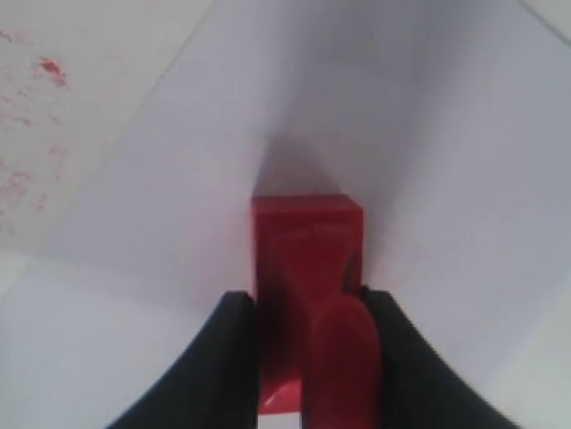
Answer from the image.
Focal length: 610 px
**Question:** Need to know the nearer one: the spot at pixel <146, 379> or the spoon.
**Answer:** Spoon not visible.

